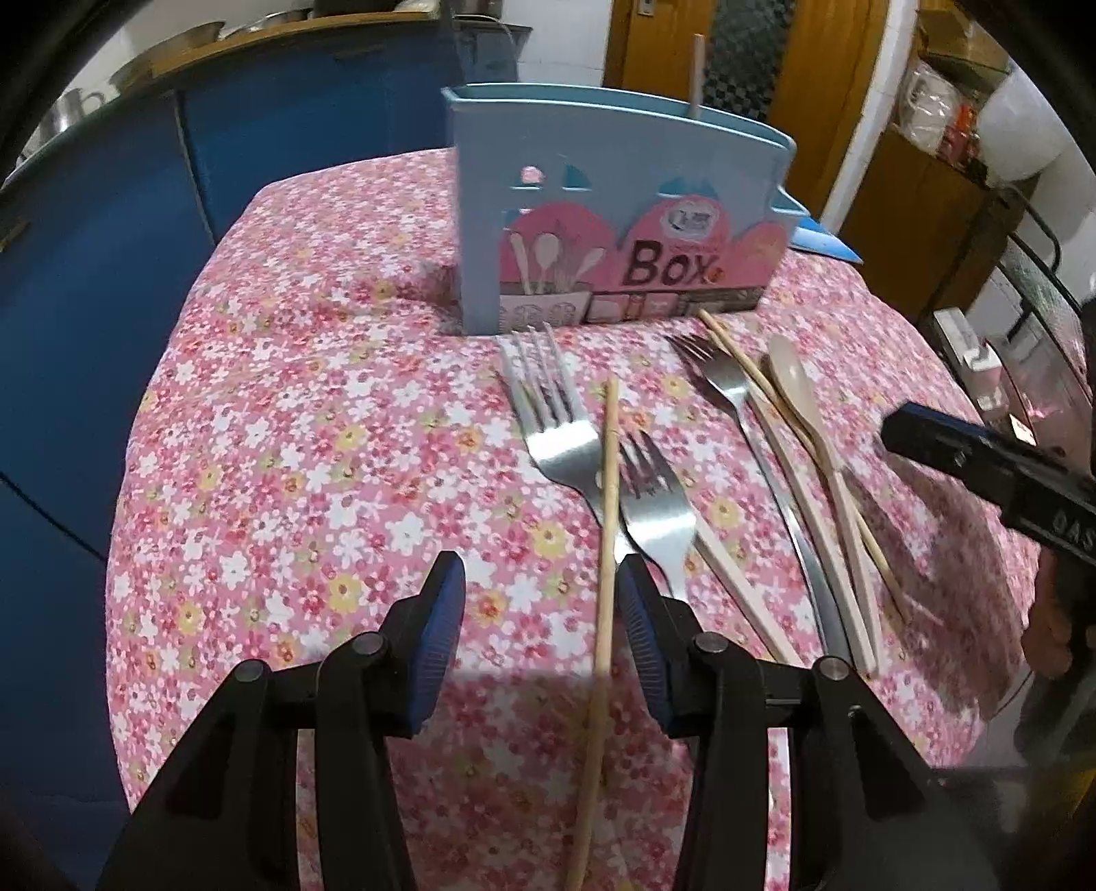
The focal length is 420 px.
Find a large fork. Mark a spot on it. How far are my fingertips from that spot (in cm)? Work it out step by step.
Where the fingertips would meet: pixel (545, 567), depth: about 13.1 cm
Large fork: pixel (557, 428), depth: about 16.0 cm
Forward = object depth - fingertip depth = 16.0 - 13.1 = 2.9 cm
Right of the fingertips: about 0.4 cm
Down from the fingertips: about -4.6 cm
Total distance = sqrt(forward^2 + right^2 + down^2) = sqrt(2.9^2 + 0.4^2 + (-4.6)^2) = 5.5 cm
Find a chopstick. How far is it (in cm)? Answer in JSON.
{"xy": [610, 431], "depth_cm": 16.0}
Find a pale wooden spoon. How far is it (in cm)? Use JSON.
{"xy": [789, 375], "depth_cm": 18.1}
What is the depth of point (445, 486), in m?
0.144
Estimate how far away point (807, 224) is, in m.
0.336
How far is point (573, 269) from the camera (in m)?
0.172
